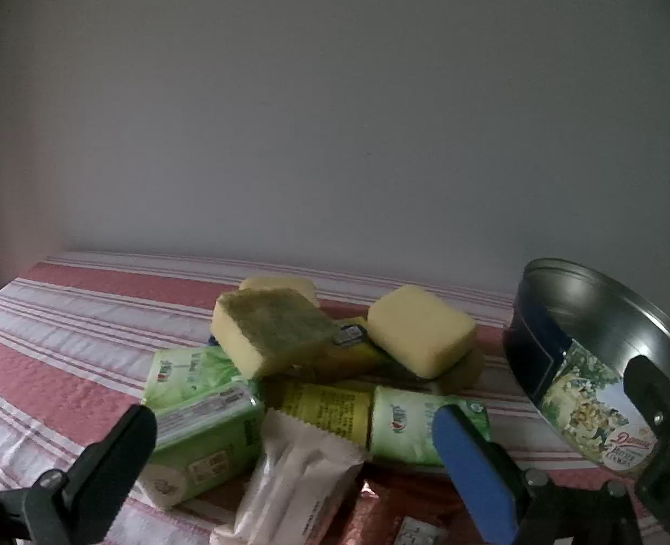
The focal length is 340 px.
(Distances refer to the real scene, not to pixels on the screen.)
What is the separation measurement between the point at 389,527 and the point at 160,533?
10.5 centimetres

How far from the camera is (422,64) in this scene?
10.31 inches

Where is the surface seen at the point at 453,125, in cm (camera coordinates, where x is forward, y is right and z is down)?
(28.5, 11.7, -14.4)

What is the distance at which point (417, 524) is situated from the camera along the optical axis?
100 millimetres

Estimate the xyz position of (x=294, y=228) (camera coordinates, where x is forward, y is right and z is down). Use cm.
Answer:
(34.4, -4.2, -4.7)

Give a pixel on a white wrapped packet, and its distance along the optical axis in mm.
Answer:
(297, 490), 112 mm

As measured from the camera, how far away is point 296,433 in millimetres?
131

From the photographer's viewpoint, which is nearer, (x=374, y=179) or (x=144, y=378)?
(x=144, y=378)

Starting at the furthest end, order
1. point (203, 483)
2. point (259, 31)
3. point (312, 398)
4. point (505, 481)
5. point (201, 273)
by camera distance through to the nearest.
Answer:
point (201, 273), point (259, 31), point (312, 398), point (203, 483), point (505, 481)

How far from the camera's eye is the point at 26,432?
0.123 metres

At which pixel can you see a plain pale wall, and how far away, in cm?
[303,104], 28.8 cm

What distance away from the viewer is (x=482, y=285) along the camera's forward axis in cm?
35.6

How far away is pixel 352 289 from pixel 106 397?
24.9 centimetres

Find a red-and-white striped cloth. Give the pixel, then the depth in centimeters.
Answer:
(30, 332), 21.2 centimeters

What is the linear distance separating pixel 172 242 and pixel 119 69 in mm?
228

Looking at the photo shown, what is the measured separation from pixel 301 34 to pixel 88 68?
261 millimetres

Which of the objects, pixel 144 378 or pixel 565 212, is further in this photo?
pixel 565 212

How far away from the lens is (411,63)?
0.861 ft

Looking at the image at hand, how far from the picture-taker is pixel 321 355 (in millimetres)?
194

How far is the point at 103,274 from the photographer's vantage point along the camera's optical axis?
330 millimetres
